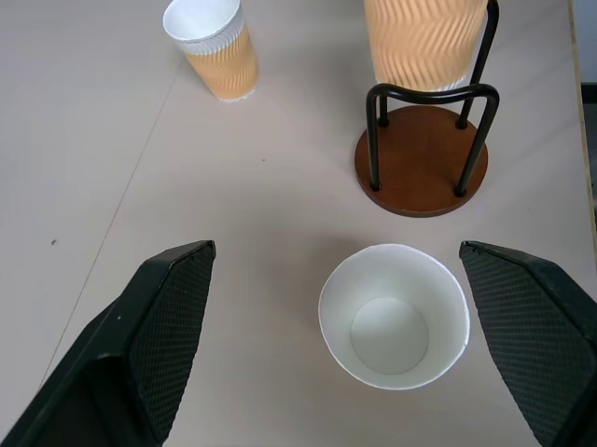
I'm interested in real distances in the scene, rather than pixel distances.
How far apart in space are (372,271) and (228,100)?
0.819 ft

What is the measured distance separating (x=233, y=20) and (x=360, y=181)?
0.175 meters

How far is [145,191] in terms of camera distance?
0.355 metres

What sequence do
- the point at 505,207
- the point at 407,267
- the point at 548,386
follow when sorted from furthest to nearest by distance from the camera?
the point at 505,207 → the point at 407,267 → the point at 548,386

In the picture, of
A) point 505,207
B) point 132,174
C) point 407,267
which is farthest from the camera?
point 132,174

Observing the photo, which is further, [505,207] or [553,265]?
[505,207]

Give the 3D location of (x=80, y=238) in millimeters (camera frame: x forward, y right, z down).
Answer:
(349, -208, 13)

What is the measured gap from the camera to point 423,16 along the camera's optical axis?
0.579 feet

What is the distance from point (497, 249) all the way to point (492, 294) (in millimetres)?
12

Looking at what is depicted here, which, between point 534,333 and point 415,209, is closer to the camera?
point 534,333

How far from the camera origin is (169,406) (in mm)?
72

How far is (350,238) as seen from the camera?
11.56 inches

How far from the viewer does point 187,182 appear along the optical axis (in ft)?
1.146

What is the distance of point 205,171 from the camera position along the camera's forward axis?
35.0 centimetres

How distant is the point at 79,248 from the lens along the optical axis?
34.5cm

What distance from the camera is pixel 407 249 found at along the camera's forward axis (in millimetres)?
200

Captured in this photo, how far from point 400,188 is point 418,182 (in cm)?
1.5

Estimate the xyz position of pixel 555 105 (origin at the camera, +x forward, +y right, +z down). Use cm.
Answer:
(30.2, 21.4, -9.9)

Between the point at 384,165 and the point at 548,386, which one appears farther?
the point at 384,165

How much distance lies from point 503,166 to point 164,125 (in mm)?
324

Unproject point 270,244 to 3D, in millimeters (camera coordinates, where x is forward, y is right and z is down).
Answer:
(304, -23, 16)

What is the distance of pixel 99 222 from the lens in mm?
352

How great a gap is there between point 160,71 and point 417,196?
12.75 inches
